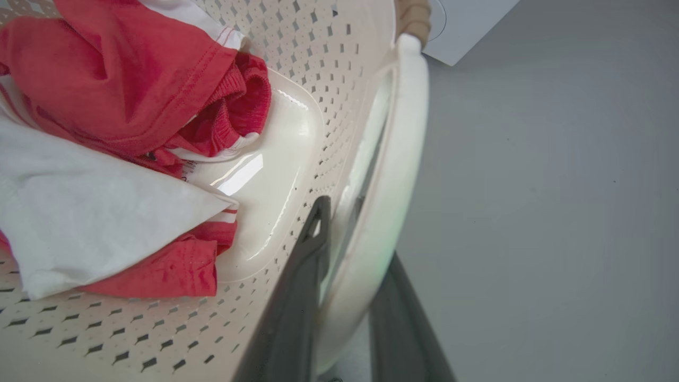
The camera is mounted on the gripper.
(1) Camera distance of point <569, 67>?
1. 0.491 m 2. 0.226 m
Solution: 1.
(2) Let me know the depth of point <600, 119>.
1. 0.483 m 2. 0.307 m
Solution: 1.
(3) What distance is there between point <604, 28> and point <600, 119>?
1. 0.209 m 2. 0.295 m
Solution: 1.
